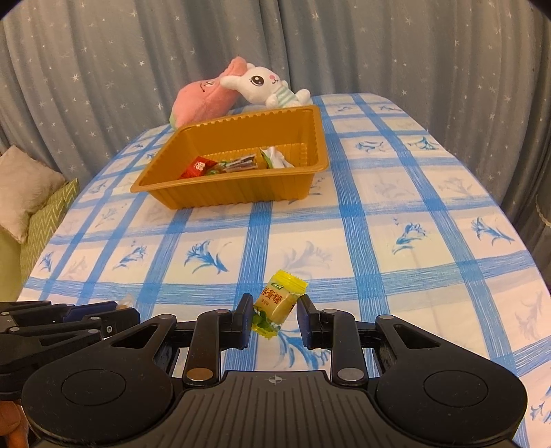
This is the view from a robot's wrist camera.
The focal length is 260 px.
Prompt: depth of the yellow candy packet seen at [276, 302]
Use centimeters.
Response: 13.8 cm.

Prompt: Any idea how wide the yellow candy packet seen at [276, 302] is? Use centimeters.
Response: Something like 2.0 cm.

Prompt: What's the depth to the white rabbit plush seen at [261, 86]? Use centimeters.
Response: Looks like 47.3 cm.

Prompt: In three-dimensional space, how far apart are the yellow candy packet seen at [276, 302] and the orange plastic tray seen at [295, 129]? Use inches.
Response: About 14.5 in.

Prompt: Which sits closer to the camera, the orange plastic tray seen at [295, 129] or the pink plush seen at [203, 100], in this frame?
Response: The nearer one is the orange plastic tray.

